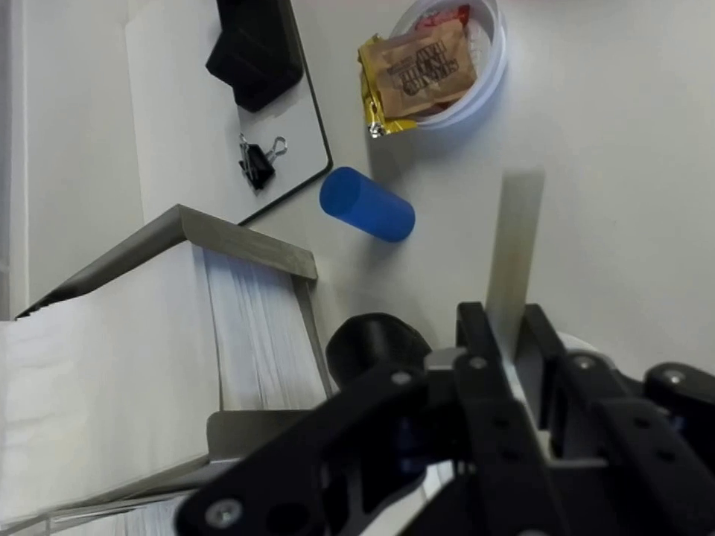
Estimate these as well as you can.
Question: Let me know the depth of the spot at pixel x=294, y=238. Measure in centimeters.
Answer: Depth: 41.8 centimeters.

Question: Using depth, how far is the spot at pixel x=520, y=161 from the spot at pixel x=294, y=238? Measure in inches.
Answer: They're about 7.1 inches apart.

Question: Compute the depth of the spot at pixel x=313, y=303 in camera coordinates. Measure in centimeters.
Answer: Looks like 39.2 centimeters.

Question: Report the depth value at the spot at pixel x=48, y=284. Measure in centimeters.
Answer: 43.5 centimeters from the camera.

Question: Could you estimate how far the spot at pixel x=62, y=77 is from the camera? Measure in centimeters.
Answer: I'd say 55.1 centimeters.

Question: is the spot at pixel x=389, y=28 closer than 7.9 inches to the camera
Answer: no

